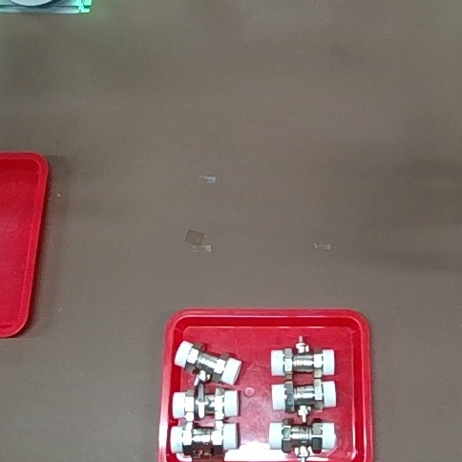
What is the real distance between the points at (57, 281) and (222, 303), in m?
0.292
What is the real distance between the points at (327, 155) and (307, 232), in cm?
15.9
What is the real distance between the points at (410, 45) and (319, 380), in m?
0.679
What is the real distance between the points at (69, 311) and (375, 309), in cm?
52.5
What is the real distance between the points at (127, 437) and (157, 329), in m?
0.176
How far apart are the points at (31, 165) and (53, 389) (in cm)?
40.3
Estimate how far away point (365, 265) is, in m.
1.097
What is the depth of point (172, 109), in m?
1.195
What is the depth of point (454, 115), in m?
1.189
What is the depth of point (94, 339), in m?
1.054
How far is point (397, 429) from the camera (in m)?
1.006
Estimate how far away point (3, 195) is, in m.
1.134
